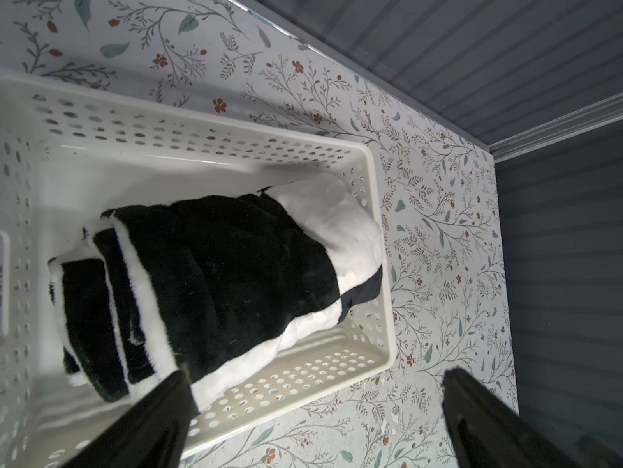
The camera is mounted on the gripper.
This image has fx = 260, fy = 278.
Query: Is pixel [53, 84] at less than 9.4 cm from the camera?
Result: No.
Query: Between pixel [452, 216] and pixel [13, 228], which is at greater depth?
Result: pixel [452, 216]
Query: When you look at this photo, can you tell me which of the two, pixel [380, 82] or pixel [281, 286], is positioned farther away from the camera that took it?
Result: pixel [380, 82]
Query: Say the depth of pixel [413, 200]. Give it in cm. Number only.
Result: 49.3
Query: So how far away from us is pixel [499, 273] in this picture, in cm? Number only.
Result: 62.5
